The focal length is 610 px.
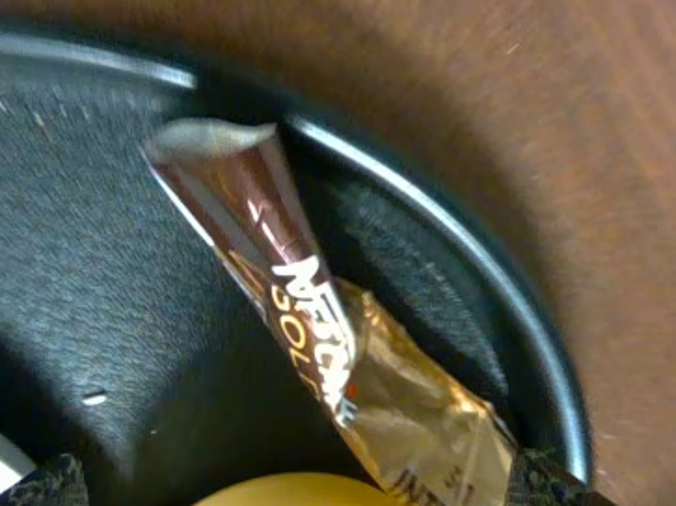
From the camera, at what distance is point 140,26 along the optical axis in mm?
132

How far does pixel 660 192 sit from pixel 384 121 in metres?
0.092

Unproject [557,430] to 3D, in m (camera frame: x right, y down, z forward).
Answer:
(0.067, 0.055, 0.188)

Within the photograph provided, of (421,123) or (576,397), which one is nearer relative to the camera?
(421,123)

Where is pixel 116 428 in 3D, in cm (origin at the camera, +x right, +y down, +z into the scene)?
(-6.3, 5.0, 16.7)

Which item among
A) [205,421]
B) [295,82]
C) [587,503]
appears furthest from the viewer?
[205,421]

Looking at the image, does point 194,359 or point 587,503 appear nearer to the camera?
point 587,503

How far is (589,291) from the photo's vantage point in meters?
0.196

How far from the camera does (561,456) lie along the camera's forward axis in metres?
0.193

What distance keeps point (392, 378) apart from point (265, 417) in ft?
0.142

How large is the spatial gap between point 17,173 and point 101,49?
0.120 feet

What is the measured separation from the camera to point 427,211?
0.486 ft

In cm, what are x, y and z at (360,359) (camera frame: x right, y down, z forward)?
(0.5, 2.7, 15.3)

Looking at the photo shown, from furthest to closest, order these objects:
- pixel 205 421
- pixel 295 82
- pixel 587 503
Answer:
pixel 205 421
pixel 295 82
pixel 587 503

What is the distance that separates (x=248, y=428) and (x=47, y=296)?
7.0 centimetres

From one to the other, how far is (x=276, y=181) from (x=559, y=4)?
3.70 inches

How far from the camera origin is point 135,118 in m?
0.135

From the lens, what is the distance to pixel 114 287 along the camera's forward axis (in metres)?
0.150

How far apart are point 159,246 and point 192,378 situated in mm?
41

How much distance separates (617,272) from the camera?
0.642 ft

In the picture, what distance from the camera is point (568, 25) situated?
15.9 cm

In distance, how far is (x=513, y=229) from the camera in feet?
0.586

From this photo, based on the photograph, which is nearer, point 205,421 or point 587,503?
point 587,503
